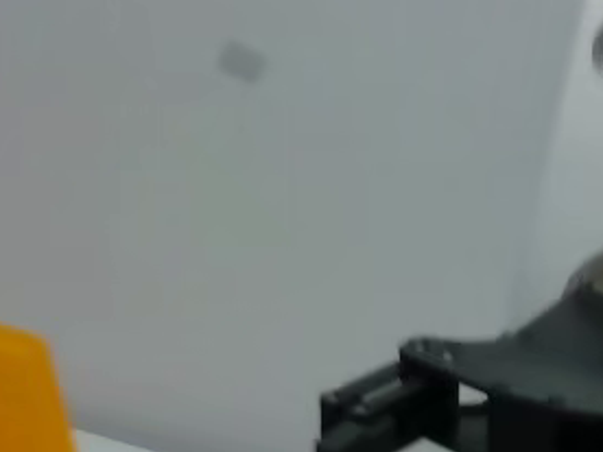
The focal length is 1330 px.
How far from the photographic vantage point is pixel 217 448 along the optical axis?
35.52 inches

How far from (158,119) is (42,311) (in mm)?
158

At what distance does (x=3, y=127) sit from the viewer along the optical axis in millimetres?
913

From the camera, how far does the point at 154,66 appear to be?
89.4cm

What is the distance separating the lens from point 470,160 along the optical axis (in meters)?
0.866

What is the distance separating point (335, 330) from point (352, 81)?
0.538ft

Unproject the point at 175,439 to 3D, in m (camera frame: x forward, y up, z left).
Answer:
(0.906, -0.147, 0.085)

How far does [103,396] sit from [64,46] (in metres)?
0.244

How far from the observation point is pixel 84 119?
0.903 meters

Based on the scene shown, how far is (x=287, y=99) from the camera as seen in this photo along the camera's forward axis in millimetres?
881

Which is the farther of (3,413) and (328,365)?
(328,365)

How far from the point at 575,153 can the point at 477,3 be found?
1608mm

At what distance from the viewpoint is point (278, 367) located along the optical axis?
892 millimetres

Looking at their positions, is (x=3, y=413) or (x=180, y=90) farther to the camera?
(x=180, y=90)

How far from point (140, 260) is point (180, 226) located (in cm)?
3.7

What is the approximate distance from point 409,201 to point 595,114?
1614 millimetres

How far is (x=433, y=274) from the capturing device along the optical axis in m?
0.874

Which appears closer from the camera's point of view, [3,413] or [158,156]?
[3,413]

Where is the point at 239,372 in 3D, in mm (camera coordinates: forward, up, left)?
(897, -99, 42)

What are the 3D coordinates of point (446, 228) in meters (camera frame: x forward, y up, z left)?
(0.871, -0.001, -0.092)

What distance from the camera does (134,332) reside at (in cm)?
90.7
